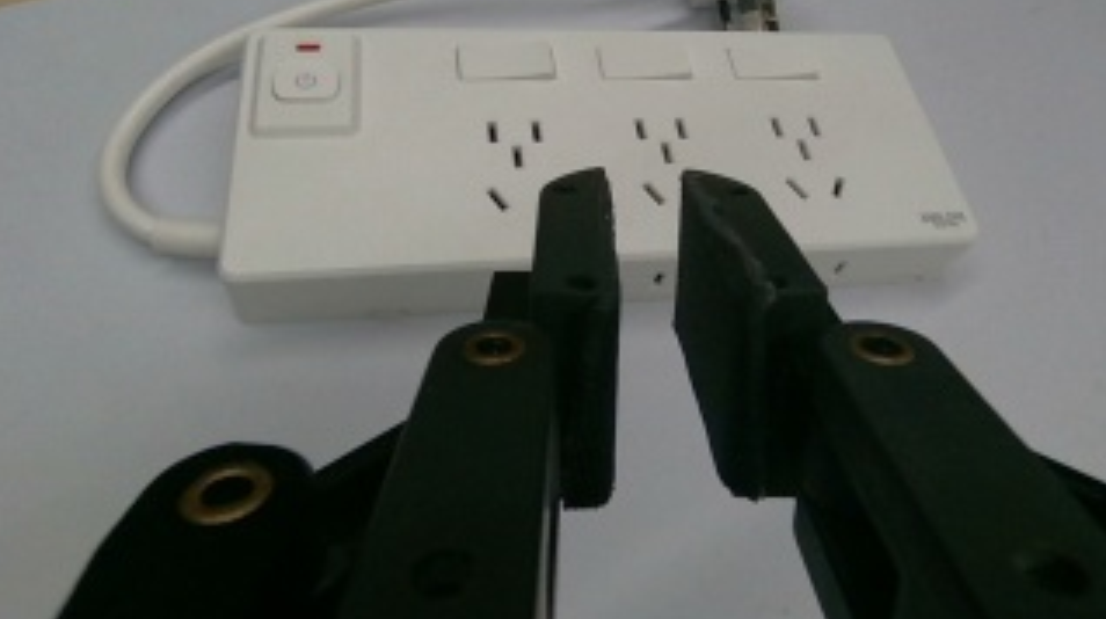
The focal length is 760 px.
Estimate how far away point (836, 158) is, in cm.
23.0
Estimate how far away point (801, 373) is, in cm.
8.2
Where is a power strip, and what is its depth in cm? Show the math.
Location: (408, 126)
Edge pixels: (234, 173), (951, 173)
Size in pixels = 951 - 234 = 717 px
Actual size ≈ 20.8 cm
Distance = focal length · actual size / size in pixels = 760 · 20.8 / 717 = 22.0 cm
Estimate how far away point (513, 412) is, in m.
0.067
